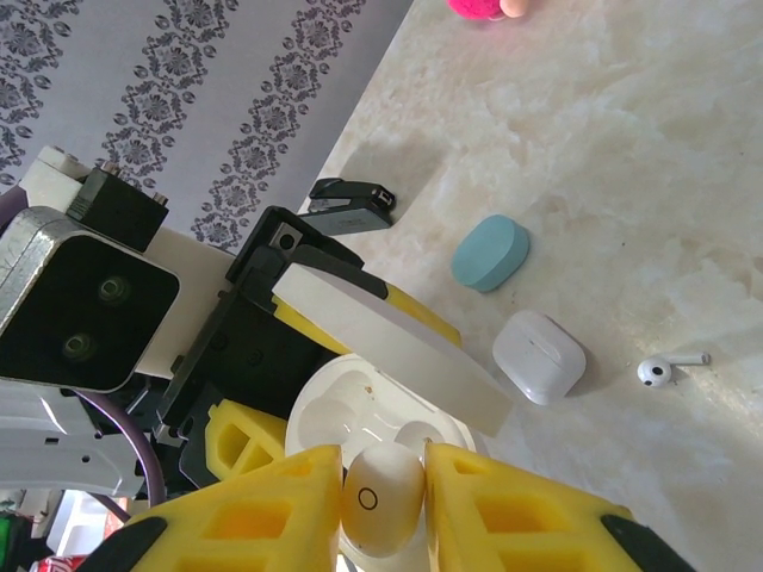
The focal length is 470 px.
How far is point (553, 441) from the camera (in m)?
0.283
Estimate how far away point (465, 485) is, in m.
0.072
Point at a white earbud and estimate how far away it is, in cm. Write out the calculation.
Pixel: (656, 372)
Edges: (641, 379), (693, 353)
Size in pixels = sqrt((693 - 641)**2 + (379 - 353)**2) = 58 px
True size ~ 2.9 cm
Depth = focal length * true size / size in pixels = 470 * 2.9 / 58 = 23.5 cm
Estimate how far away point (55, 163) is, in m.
0.141
